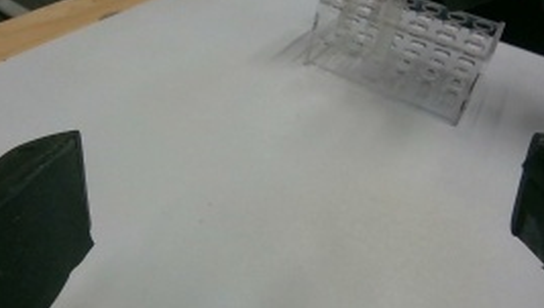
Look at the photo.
Quick one: depth of the spot at pixel column 479, row 245? In inches, please. Round it. Spell it out.
Answer:
twelve inches
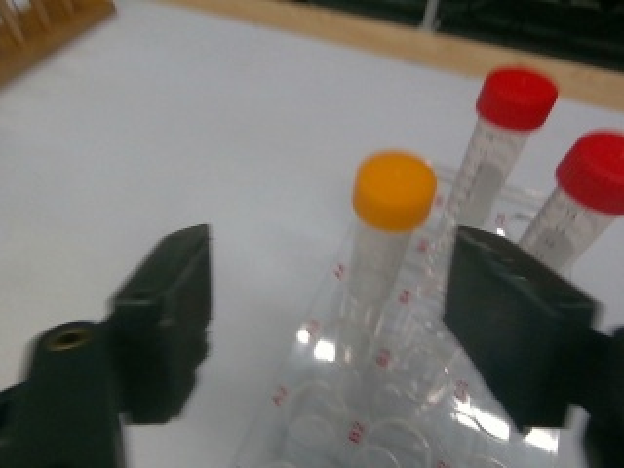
Quick one: depth of the orange-capped tube at pixel column 392, row 195? In inches, please. Round it. Spell it out.
Answer:
four inches
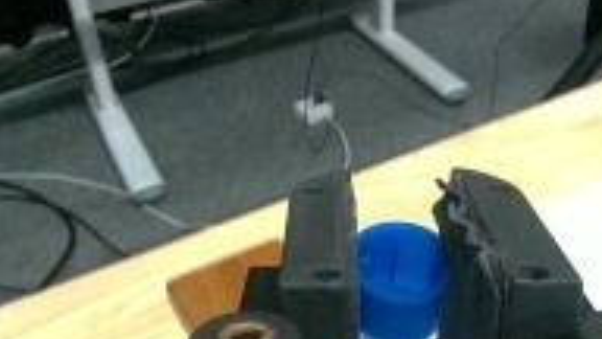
Quick one: depth of the blue cap at pixel column 399, row 280? In inches, please. Round it. Spell it out.
Answer:
four inches
